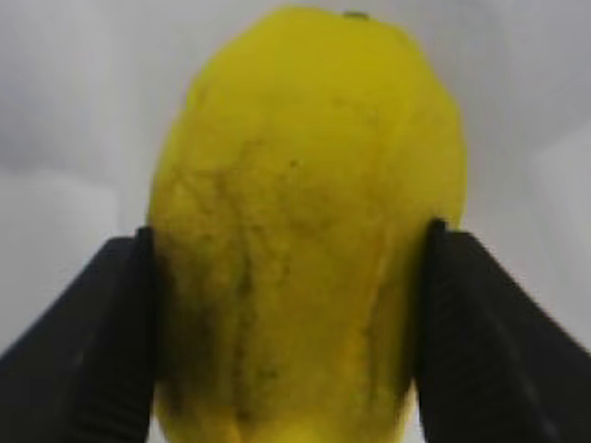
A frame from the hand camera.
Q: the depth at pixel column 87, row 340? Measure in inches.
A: About 3.6 in.
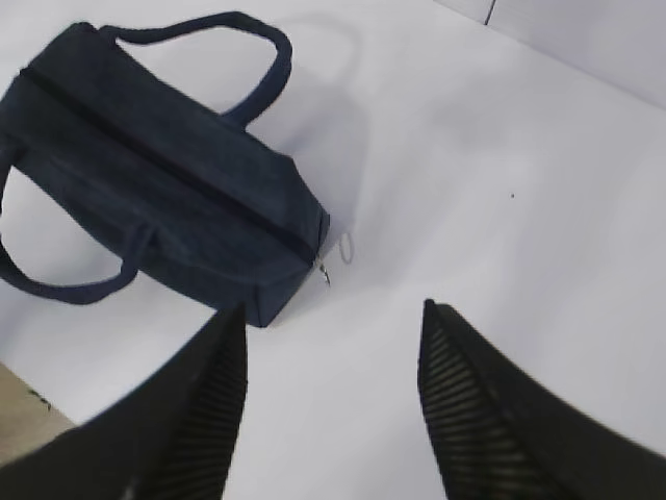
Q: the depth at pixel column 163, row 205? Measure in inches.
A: About 12.3 in.
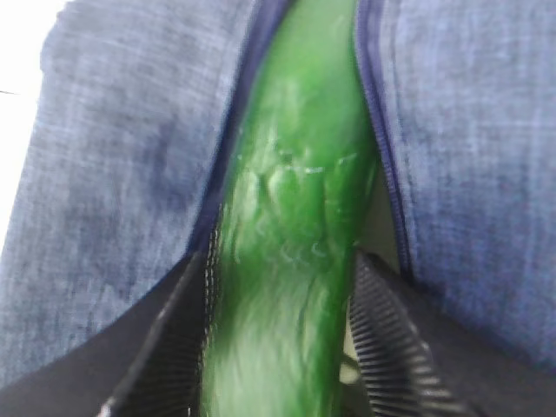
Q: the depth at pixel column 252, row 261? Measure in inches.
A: About 4.1 in.
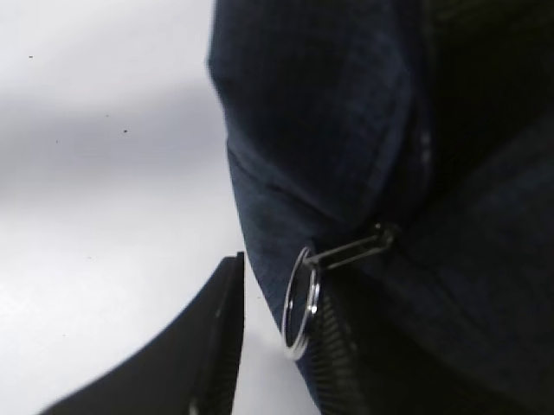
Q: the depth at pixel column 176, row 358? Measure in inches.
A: About 2.8 in.
